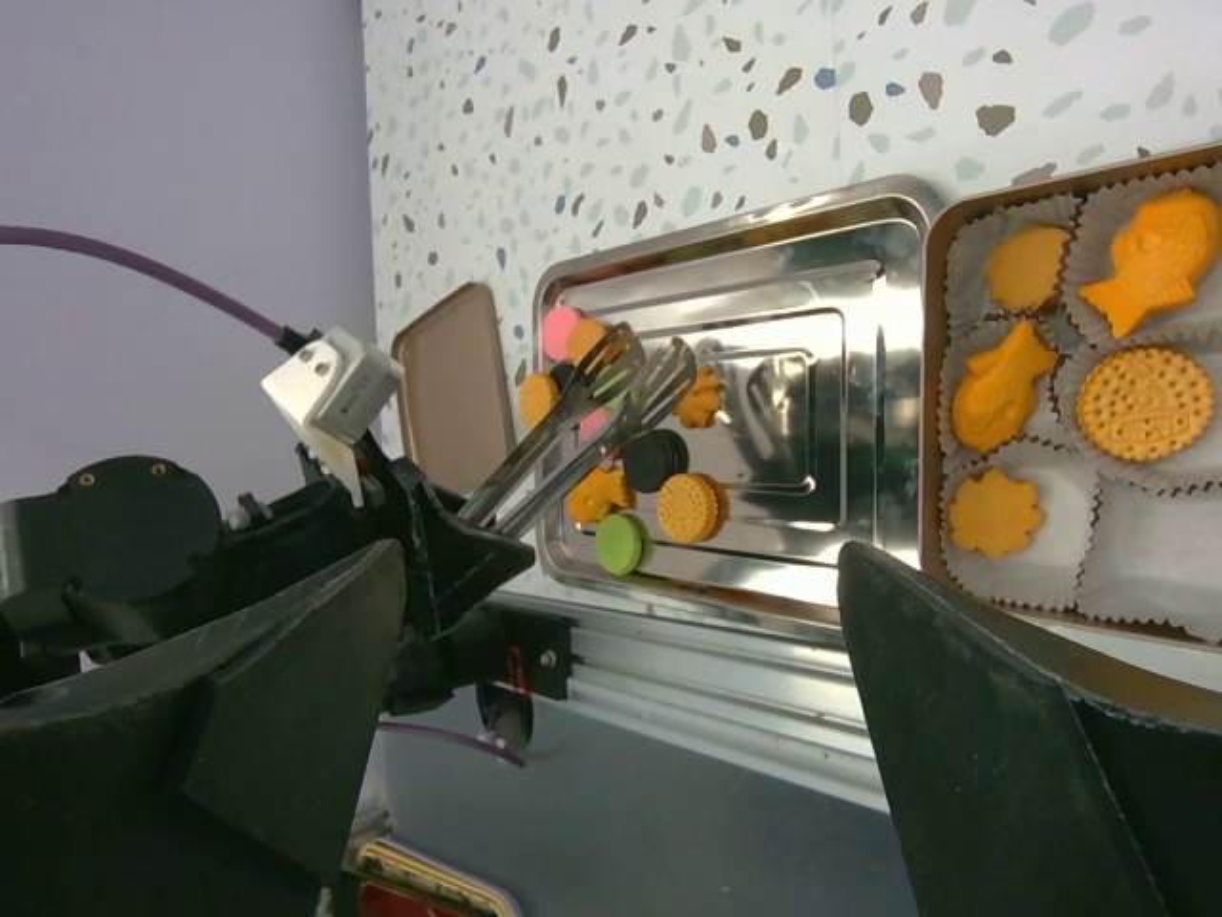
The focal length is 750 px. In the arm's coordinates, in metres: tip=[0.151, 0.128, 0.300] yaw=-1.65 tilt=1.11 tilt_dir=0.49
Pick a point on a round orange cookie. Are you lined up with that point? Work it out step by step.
Round orange cookie: at (1148, 400)
Spot straight below the gripper: (1078, 498)
Error right in the picture ≈ 0.030 m
Error up in the picture ≈ 0.042 m
Picture right, in the arm's axes = (cos(yaw), sin(yaw)) = (cos(-1.65), sin(-1.65)) = (-0.079, -0.997)
Picture up, in the arm's axes = (-sin(yaw), cos(yaw)) = (0.997, -0.079)
Move = error right × picture right + error up × picture up = 0.030 × (-0.079, -0.997) + 0.042 × (0.997, -0.079) = (0.040, -0.033) m
Target = tip + move = (0.151, 0.128) + (0.040, -0.033) = (0.191, 0.095) m
Length of the move = √(0.040² + (-0.033)²) = 0.052 m
Lined up (within 0.02 m)? 0.052 ≥ 0.02, so no
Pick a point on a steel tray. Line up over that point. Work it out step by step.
Steel tray: at (795, 297)
Spot straight below the gripper: (1078, 498)
Error right in the picture ≈ -0.157 m
Error up in the picture ≈ 0.115 m
Picture right, in the arm's axes = (cos(yaw), sin(yaw)) = (cos(-1.65), sin(-1.65)) = (-0.079, -0.997)
Picture up, in the arm's axes = (-sin(yaw), cos(yaw)) = (0.997, -0.079)
Move = error right × picture right + error up × picture up = -0.157 × (-0.079, -0.997) + 0.115 × (0.997, -0.079) = (0.127, 0.147) m
Target = tip + move = (0.151, 0.128) + (0.127, 0.147) = (0.278, 0.275) m
Length of the move = √(0.127² + 0.147²) = 0.194 m
Lined up before the move (within 0.02 m)? 0.194 ≥ 0.02, so no
